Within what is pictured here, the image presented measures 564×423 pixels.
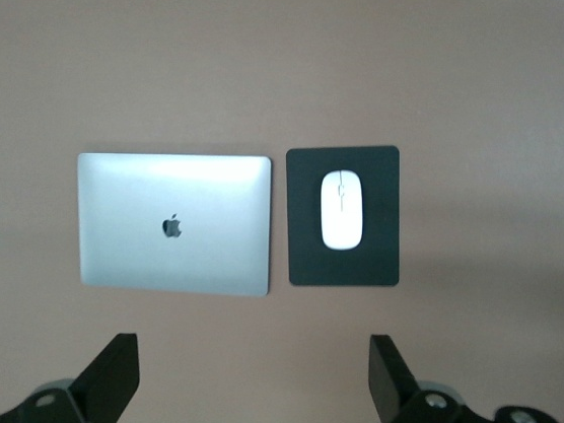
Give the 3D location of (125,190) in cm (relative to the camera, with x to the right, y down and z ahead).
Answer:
(-24.4, -3.3, 60.6)

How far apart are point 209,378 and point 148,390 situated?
0.351 ft

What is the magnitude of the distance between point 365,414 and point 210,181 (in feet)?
1.428

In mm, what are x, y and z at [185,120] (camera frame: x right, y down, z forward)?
(-147, -138, 591)

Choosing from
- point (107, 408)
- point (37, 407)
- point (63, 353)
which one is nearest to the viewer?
point (37, 407)

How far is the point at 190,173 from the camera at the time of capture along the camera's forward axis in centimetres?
59.2

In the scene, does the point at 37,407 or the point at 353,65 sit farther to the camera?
the point at 353,65

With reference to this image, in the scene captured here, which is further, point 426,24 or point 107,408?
point 426,24

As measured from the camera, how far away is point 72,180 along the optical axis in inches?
24.35

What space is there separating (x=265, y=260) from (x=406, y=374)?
1.580 ft

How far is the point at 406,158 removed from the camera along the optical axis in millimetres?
568

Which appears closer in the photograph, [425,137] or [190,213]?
[425,137]

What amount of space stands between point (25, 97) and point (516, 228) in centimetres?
77.3

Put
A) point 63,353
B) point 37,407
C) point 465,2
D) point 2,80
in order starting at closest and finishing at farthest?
point 37,407 → point 465,2 → point 2,80 → point 63,353

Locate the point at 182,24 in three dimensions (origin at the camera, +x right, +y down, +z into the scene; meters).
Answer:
(-0.149, -0.278, 0.577)

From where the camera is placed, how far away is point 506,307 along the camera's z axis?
0.578 m

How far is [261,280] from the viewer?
0.603 meters

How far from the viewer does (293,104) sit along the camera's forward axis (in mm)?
574

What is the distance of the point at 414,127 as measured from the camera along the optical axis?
56.2cm

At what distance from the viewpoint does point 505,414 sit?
3.93 inches

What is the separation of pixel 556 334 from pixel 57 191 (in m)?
0.792

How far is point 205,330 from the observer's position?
2.053 feet

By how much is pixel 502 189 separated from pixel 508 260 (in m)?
0.104
